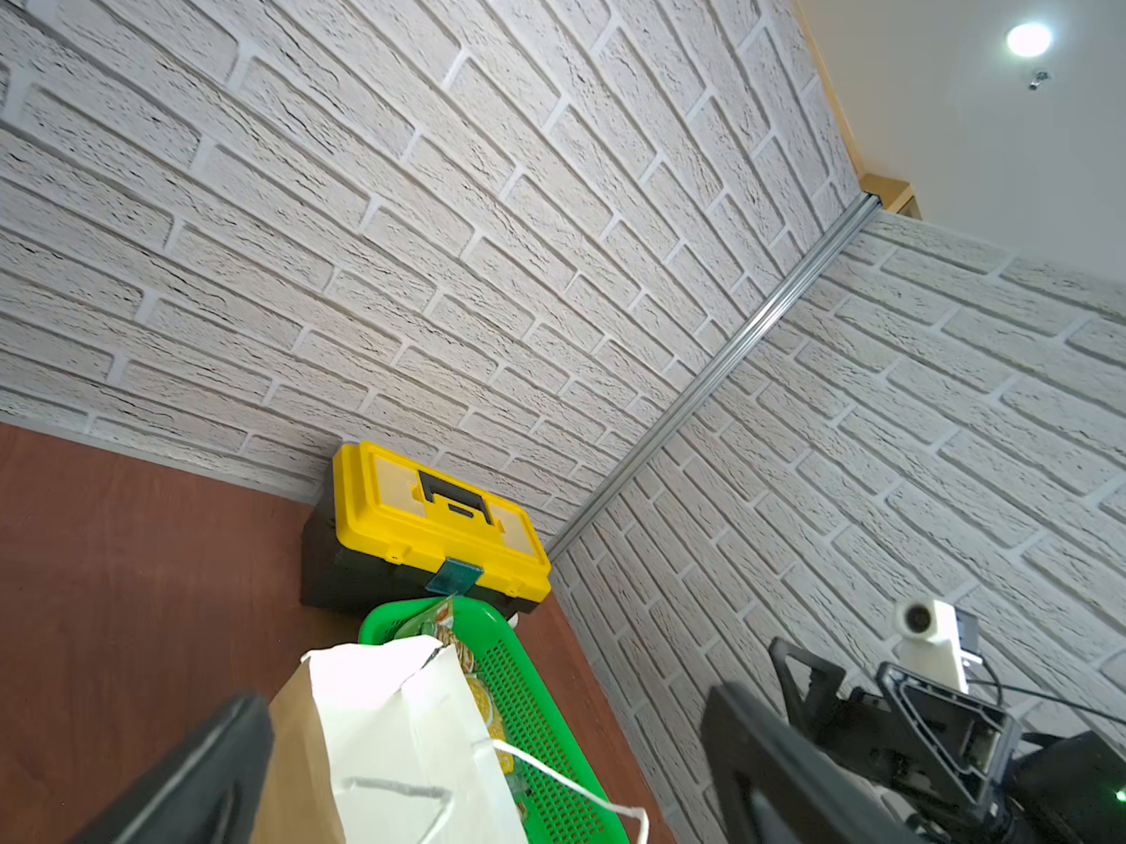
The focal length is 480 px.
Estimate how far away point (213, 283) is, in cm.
60.4
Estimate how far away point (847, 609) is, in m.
0.71
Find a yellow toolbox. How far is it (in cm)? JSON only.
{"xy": [404, 534], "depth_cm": 61.2}
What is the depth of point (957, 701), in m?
0.33
